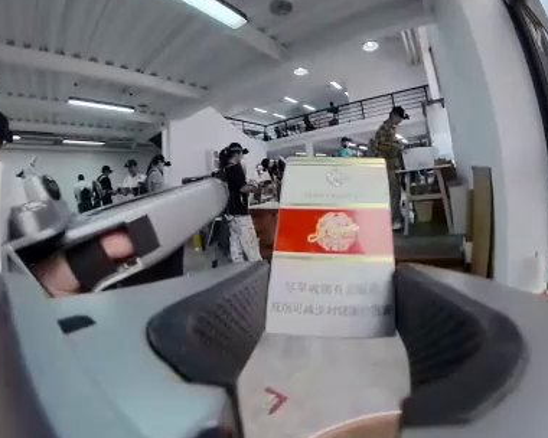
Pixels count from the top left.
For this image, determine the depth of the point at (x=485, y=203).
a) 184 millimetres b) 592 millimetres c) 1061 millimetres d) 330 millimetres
c) 1061 millimetres
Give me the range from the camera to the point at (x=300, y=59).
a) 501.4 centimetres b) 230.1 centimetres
b) 230.1 centimetres
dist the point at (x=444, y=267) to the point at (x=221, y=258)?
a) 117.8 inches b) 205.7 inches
a) 117.8 inches
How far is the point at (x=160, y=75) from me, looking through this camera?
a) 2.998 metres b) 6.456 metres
a) 2.998 metres
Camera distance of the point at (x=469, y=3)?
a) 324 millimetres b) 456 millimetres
b) 456 millimetres
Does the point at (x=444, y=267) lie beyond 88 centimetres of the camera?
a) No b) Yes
b) Yes
